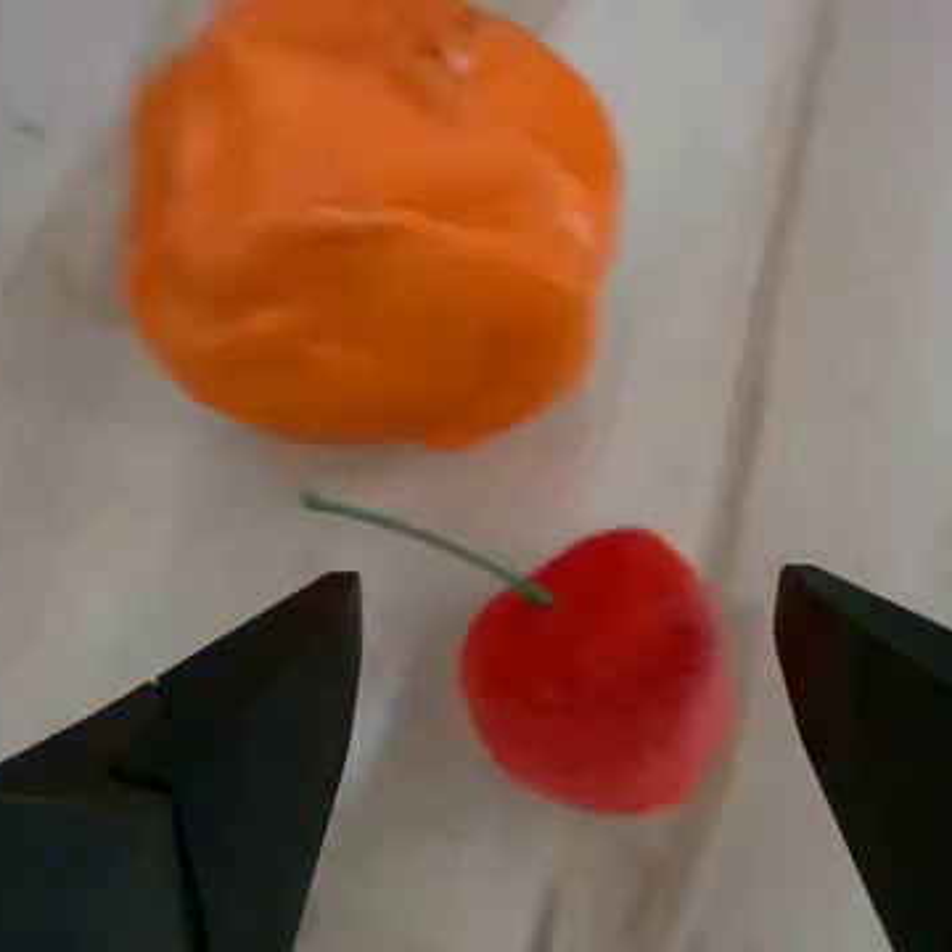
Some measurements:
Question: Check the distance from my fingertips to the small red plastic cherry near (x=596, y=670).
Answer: 0.3 inches

